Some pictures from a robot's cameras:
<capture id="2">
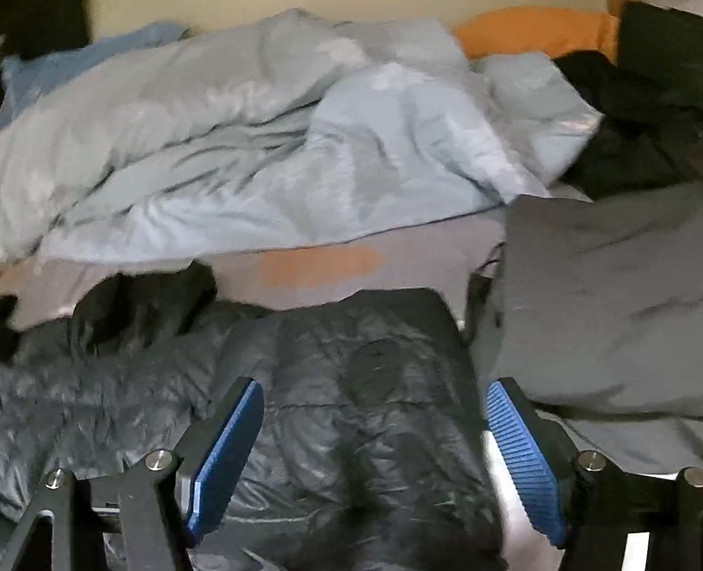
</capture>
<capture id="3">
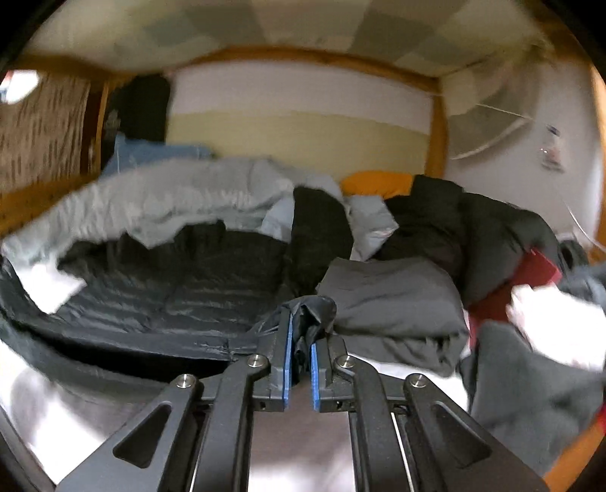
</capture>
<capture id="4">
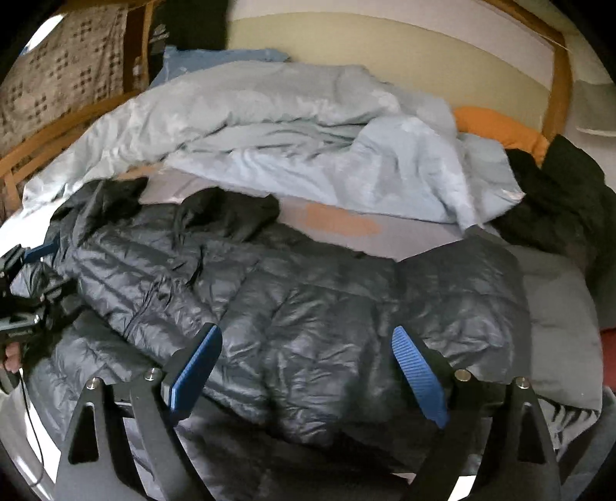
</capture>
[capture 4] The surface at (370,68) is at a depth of 26 inches.
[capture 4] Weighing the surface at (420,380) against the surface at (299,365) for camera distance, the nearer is the surface at (420,380).
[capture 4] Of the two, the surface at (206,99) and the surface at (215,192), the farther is the surface at (206,99).
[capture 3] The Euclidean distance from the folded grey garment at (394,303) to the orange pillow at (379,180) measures 30 inches.
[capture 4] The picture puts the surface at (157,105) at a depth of 20 inches.
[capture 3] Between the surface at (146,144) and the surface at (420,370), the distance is 58 inches.
